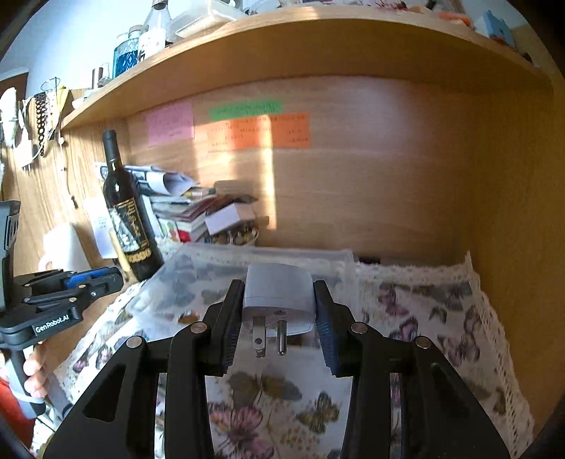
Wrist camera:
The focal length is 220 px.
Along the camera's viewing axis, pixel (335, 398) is 0.16 metres out.
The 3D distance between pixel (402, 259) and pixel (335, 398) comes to 0.29 metres.
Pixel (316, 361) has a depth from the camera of 0.20 metres.
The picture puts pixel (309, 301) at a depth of 0.10 metres.
